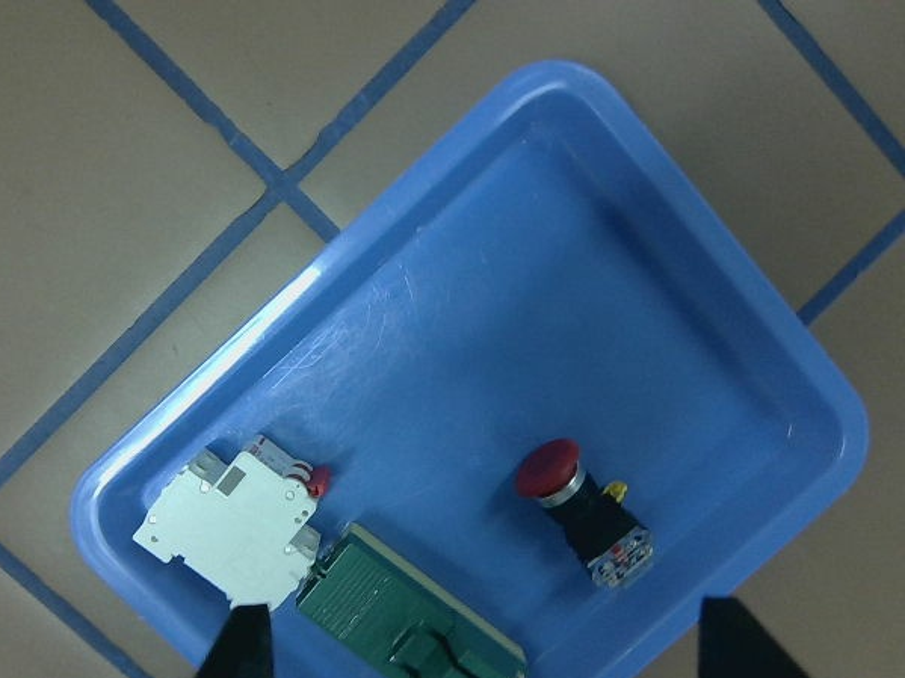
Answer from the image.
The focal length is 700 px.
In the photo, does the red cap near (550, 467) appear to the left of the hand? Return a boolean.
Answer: False
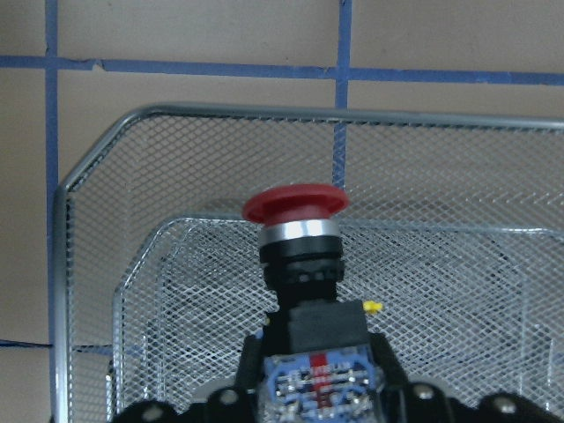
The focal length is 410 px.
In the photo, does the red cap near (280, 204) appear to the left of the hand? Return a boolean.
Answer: True
